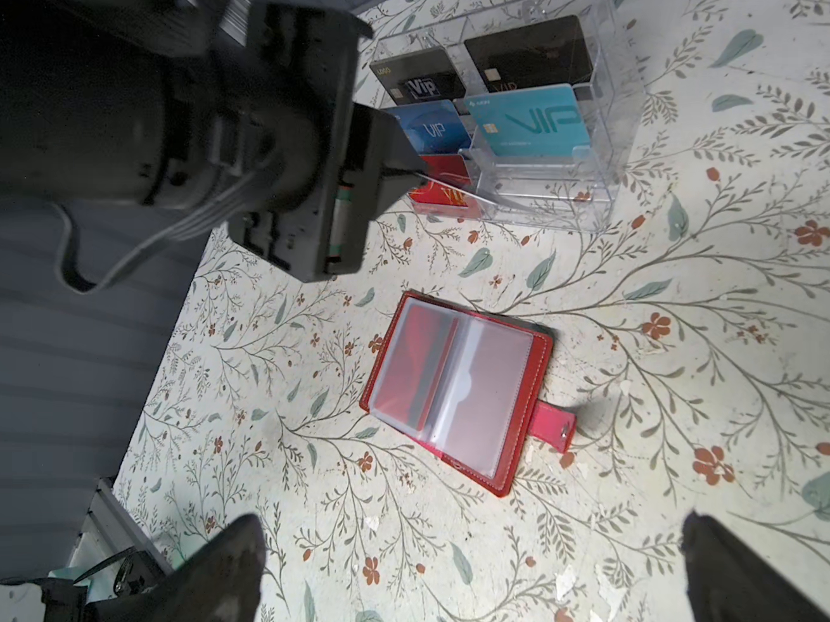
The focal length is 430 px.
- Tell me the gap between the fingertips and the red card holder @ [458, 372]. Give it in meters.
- 0.228 m
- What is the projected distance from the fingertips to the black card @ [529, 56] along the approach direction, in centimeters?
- 24.6 cm
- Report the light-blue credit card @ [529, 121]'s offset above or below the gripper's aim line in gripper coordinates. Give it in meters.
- 0.056 m up
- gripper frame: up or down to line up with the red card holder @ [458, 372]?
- down
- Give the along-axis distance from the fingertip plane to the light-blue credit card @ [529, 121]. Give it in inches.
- 9.8 in
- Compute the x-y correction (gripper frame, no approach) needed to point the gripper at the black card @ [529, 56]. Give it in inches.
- 1.5 in right / 3.7 in up
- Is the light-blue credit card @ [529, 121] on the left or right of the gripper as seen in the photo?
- right
